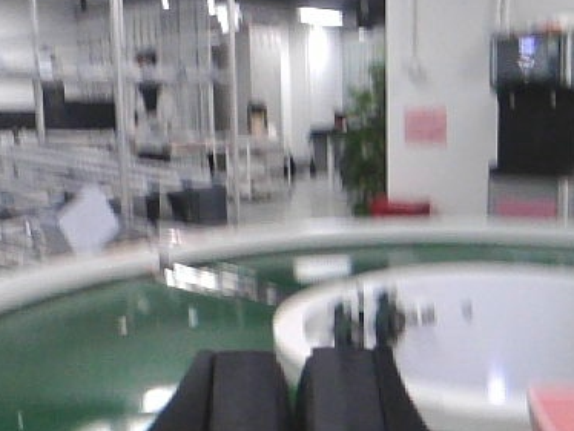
Q1. Between the spot at pixel x=74, y=223 and the spot at pixel x=462, y=279, which is further from where the shot was taken?
A1. spot at pixel x=74, y=223

Q2. Between the spot at pixel x=459, y=398 and the spot at pixel x=375, y=336, which is further from where the shot was taken?
A2. spot at pixel x=375, y=336

Q3. Between the spot at pixel x=379, y=355 and the spot at pixel x=456, y=301, which is further from where the shot was taken?
A3. spot at pixel x=456, y=301

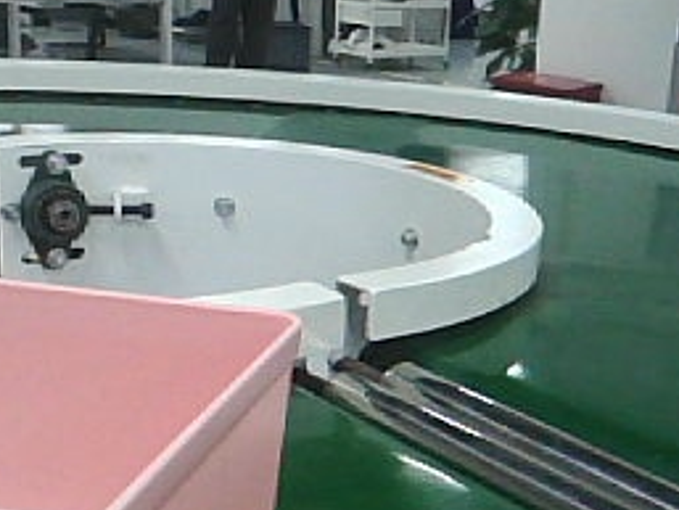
Q4. Between the spot at pixel x=339, y=268 and the spot at pixel x=579, y=289, which is further from where the shot was taken?
A4. spot at pixel x=339, y=268

Q5. Between the spot at pixel x=175, y=228 and the spot at pixel x=638, y=326, which is further from where the shot was taken?
A5. spot at pixel x=175, y=228

Q6. Between the spot at pixel x=6, y=376 and the spot at pixel x=178, y=252, which is further from where the shot was taken?
A6. spot at pixel x=178, y=252

